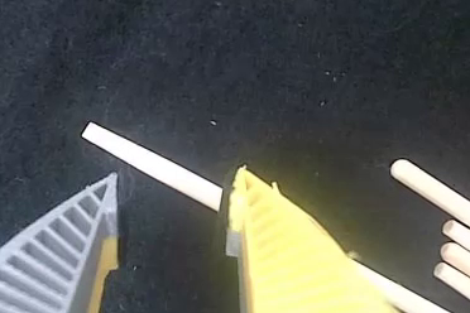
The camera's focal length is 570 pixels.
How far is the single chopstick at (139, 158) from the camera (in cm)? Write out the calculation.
True size: about 4.0 cm
Endpoints: (83, 129), (220, 200)
Size in the image = sqrt((220 - 83)^2 + (200 - 129)^2) = 154 px
Distance = focal length * true size / size in the image = 570 * 4.0 / 154 = 14.8 cm
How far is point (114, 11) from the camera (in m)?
0.150
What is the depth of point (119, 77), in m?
0.150
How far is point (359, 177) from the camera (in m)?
0.153
